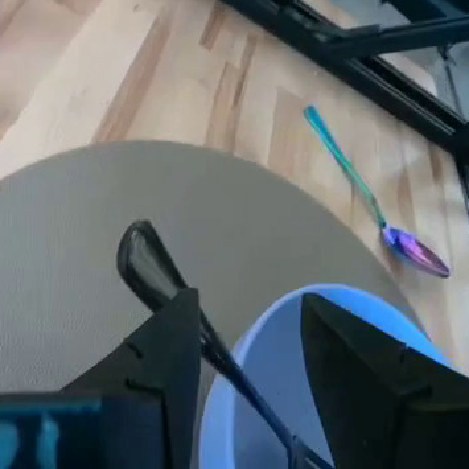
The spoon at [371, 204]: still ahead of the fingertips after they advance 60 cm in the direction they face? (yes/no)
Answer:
No.
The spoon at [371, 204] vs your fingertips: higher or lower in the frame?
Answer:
Higher.
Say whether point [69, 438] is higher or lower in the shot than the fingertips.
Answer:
Lower.
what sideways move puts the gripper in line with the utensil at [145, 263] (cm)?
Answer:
Left 3.0 cm.
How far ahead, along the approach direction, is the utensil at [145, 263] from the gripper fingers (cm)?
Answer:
1.3 cm.
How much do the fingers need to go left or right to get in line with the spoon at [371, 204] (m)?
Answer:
Right 0.140 m.
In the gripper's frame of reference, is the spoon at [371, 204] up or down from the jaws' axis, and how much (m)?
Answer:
Down 0.060 m.
